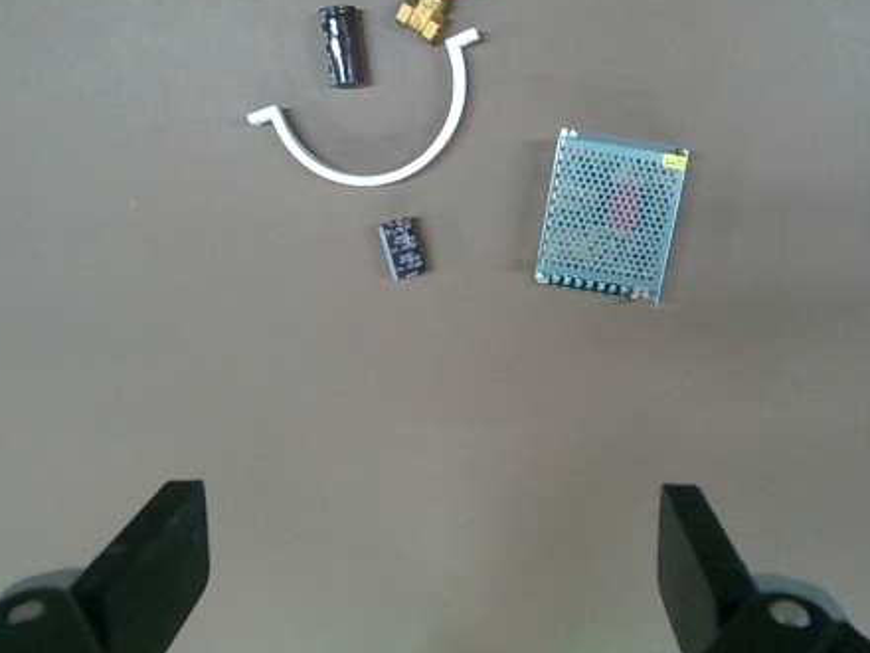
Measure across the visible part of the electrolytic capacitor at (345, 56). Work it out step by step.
Actual size ≈ 6.2 cm
Edge pixels: (338, 7), (350, 85)
Apparent size = √((350 - 338)² + (85 - 7)²) = 79 px
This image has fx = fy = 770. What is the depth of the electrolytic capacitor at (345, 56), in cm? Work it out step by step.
Distance = focal length × actual size / apparent size = 770 × 6.2 / 79 = 60.4 cm
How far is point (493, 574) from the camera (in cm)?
70.4
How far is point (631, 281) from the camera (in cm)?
61.8
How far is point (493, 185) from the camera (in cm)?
64.4
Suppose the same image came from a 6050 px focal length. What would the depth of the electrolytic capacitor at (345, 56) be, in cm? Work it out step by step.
Distance = focal length × actual size / apparent size = 6050 × 6.2 / 79 = 474.8 cm
